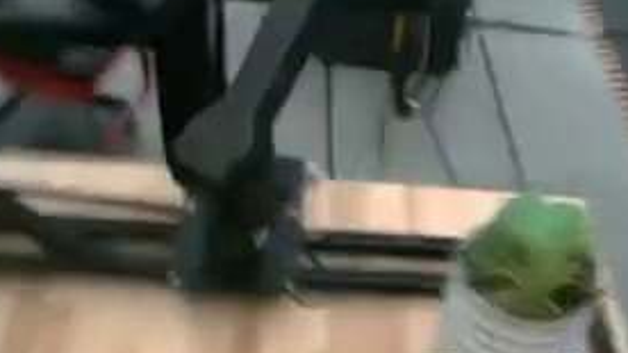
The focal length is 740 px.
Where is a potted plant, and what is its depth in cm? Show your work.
Position in the image: (519, 299)
Edge pixels: (448, 281), (589, 319)
Size in the image = √((589 - 448)² + (319 - 281)²) = 146 px
Real size ≈ 12.5 cm
Distance from the camera = focal length × real size / size in the image = 740 × 12.5 / 146 = 63.4 cm
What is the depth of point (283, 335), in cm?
71.6
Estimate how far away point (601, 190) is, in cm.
208.9
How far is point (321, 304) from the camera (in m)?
0.752
